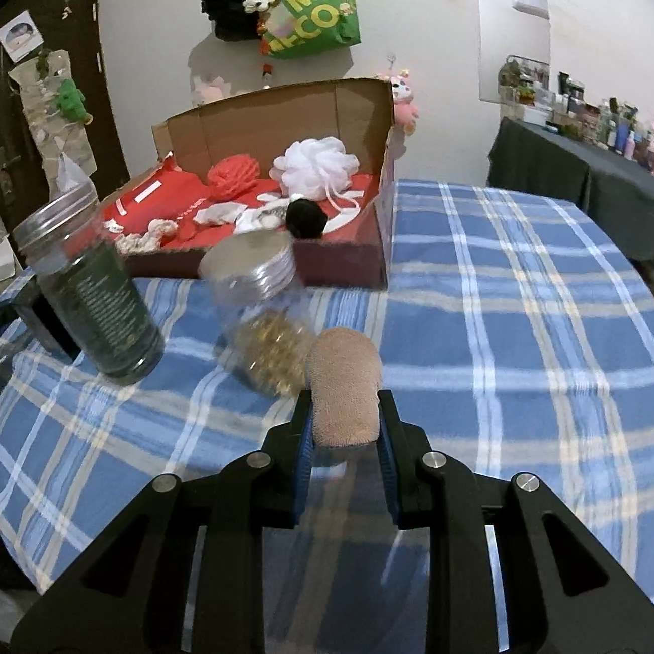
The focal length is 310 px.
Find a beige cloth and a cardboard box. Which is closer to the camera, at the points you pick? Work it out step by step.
Beige cloth: pixel (344, 359), depth ~ 11.5 cm
Cardboard box: pixel (260, 124), depth ~ 36.7 cm
Depths: 11.5 < 36.7
Answer: beige cloth
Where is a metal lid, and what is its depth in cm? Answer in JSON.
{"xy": [251, 266], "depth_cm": 11.5}
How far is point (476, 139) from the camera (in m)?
0.996
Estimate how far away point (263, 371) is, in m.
0.145
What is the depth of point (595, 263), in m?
0.217
